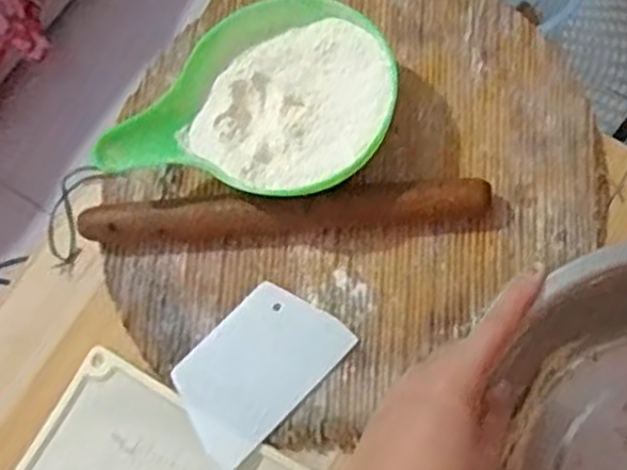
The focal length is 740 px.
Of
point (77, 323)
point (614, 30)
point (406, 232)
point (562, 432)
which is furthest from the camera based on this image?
point (614, 30)

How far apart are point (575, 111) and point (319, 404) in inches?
11.08

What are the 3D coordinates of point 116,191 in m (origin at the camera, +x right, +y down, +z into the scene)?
(-0.141, -0.034, 0.601)

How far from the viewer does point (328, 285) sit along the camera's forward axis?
53.9 cm

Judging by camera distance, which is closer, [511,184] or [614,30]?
[511,184]

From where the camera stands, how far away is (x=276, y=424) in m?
0.520

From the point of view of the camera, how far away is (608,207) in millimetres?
509

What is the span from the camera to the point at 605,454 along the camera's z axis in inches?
18.60

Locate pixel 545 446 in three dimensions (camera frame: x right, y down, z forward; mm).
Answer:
(157, 145, 486)

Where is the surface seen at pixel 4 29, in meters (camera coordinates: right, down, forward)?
(-0.428, -0.298, 1.179)

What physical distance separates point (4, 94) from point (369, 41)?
0.882 m

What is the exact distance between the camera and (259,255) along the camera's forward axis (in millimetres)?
554

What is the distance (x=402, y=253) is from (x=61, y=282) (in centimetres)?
24.8

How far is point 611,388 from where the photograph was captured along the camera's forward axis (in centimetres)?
47.8

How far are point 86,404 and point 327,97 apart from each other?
10.76 inches

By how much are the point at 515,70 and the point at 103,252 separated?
0.335 metres

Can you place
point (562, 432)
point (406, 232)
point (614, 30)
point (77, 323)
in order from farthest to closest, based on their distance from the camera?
point (614, 30), point (77, 323), point (406, 232), point (562, 432)

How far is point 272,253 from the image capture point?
553mm

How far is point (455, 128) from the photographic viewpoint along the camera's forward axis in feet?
1.785

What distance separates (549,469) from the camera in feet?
1.577

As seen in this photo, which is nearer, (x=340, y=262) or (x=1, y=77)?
(x=340, y=262)

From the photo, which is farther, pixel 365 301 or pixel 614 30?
pixel 614 30

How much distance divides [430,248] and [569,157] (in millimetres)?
124
